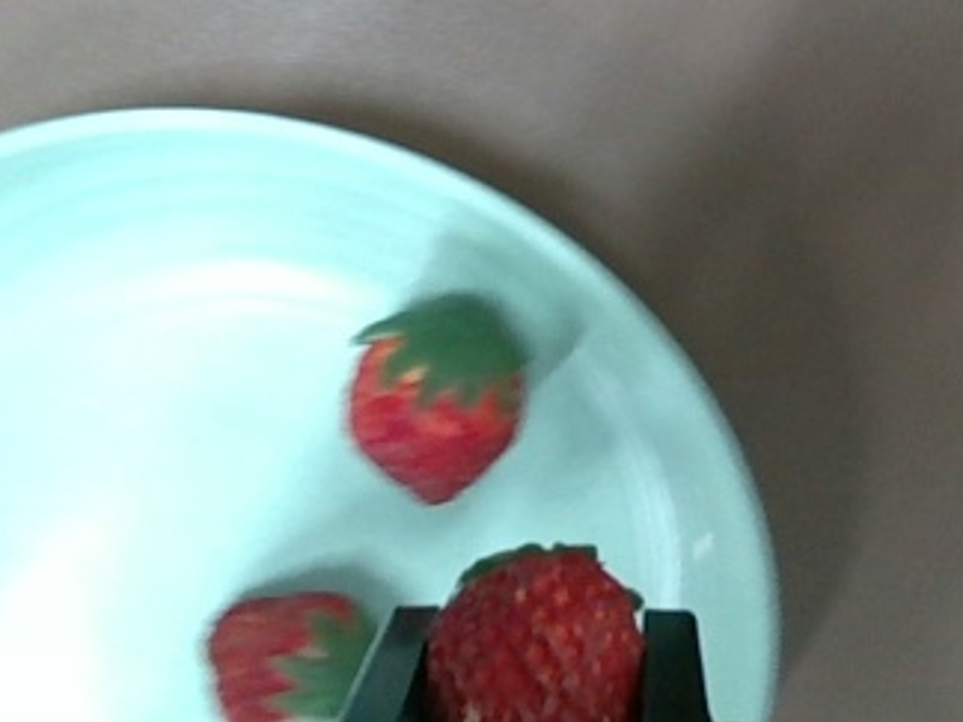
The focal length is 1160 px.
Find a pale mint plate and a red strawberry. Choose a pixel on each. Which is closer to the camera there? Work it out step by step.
Pale mint plate: pixel (16, 420), depth ~ 21.6 cm
Red strawberry: pixel (536, 646), depth ~ 13.4 cm
Depths: 13.4 < 21.6
Closer to the camera: red strawberry
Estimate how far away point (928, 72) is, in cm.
20.6
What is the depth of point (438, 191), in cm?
18.8
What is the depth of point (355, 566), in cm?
22.4
